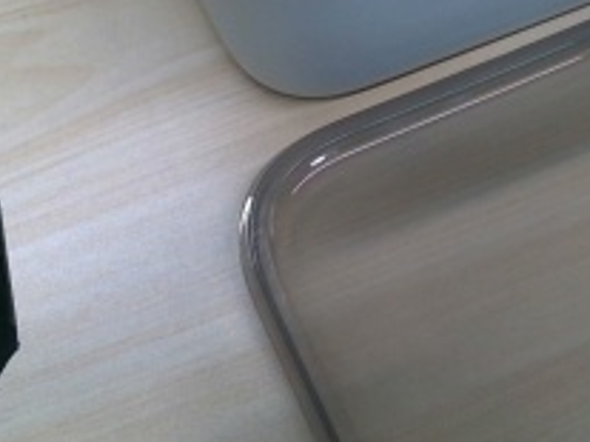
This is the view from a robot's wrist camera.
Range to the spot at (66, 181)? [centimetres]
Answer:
18 centimeters.
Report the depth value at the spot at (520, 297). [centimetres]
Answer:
16 centimeters.
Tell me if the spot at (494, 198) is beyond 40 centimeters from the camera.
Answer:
No.
